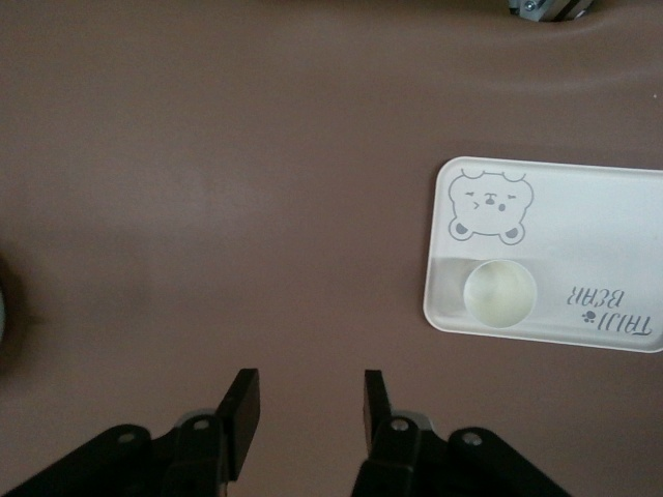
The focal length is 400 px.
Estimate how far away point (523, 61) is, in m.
0.49
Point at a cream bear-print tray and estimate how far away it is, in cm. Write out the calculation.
Pixel: (546, 254)
Endpoints: (542, 340), (555, 163)
Span in pixels = √((555 − 542)² + (340 − 163)²) = 177 px
True span ≈ 22.1 cm
Depth = focal length × true span ÷ span in pixels = 400 × 22.1 ÷ 177 = 49.9 cm
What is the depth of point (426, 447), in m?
0.11
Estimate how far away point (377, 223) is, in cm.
52.1
